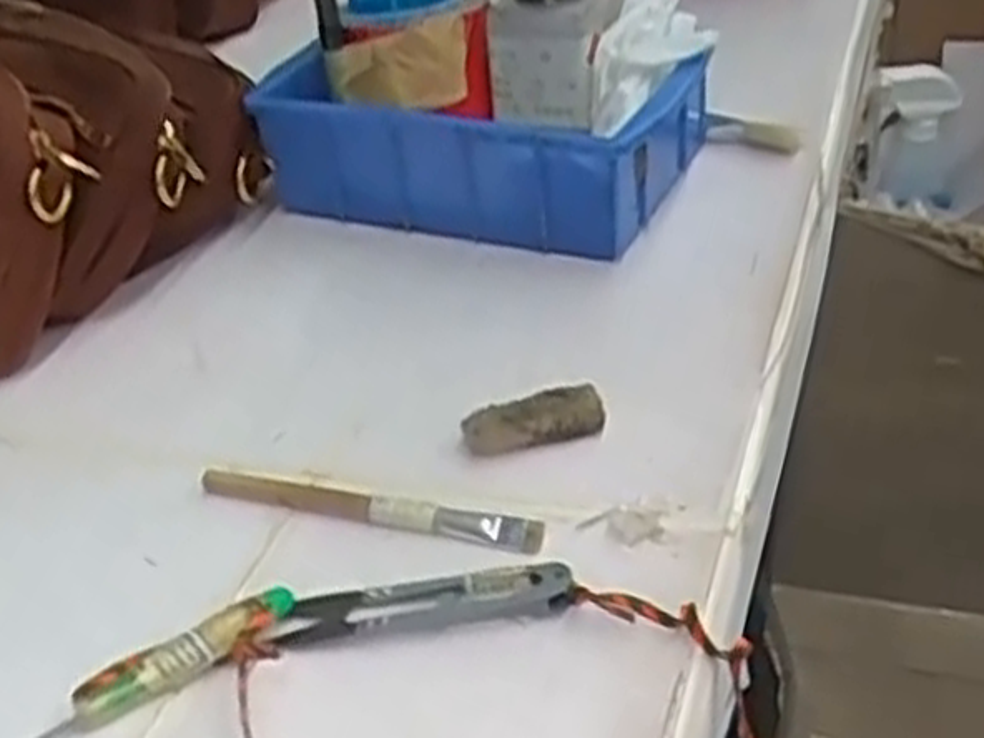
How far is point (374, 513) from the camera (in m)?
0.448
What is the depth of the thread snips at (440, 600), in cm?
41.3
